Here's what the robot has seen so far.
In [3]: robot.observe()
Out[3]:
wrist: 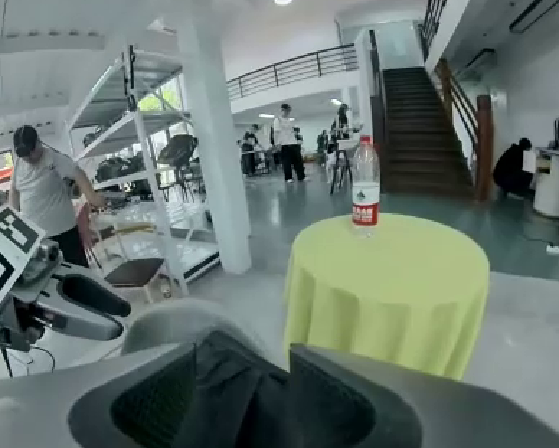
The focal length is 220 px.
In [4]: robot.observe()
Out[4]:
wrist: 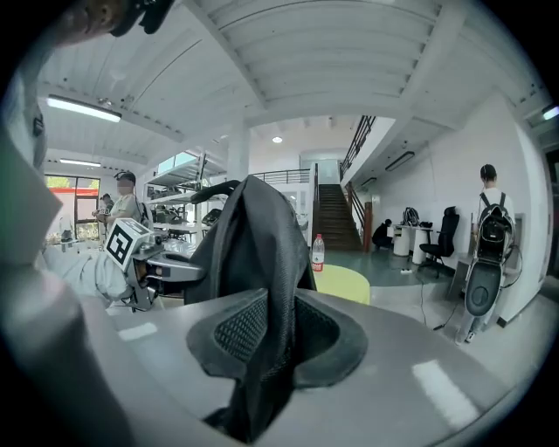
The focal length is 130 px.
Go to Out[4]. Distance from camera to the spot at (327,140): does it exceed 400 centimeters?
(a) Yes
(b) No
a
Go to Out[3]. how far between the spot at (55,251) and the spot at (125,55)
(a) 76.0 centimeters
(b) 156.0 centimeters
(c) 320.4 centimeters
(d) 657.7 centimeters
b
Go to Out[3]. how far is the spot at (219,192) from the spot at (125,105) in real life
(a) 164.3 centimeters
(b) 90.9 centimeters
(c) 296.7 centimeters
a
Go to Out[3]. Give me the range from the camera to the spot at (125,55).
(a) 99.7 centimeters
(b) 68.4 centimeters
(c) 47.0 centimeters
a
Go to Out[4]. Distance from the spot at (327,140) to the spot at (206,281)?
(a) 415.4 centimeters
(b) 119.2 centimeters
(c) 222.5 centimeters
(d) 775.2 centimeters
d
